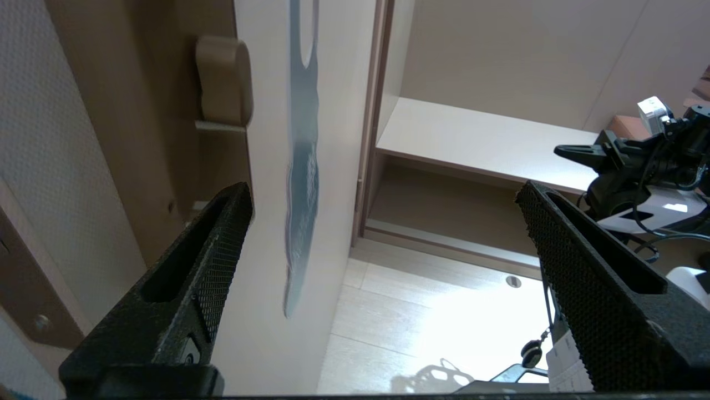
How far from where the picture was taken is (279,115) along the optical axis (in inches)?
14.92

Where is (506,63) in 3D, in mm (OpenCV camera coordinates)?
(593, -553, 1397)

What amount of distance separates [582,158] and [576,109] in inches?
41.58

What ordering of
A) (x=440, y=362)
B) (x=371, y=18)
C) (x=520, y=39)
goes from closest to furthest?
1. (x=371, y=18)
2. (x=440, y=362)
3. (x=520, y=39)

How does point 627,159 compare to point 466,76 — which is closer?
point 627,159

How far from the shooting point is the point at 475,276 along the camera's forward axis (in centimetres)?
138.5

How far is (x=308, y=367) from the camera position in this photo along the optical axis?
0.84 meters

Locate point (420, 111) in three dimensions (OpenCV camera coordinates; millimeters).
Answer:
(271, -384, 1485)

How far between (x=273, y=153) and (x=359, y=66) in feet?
1.79

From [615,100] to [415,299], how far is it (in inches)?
42.67

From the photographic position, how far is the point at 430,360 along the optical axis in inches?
43.69

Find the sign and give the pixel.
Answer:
(304, 183)

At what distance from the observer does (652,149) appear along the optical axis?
0.54m

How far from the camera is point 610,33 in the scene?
125.6cm

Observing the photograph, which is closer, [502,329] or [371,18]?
[371,18]

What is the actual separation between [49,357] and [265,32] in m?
0.27

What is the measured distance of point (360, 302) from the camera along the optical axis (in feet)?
4.11

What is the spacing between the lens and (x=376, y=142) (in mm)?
1212
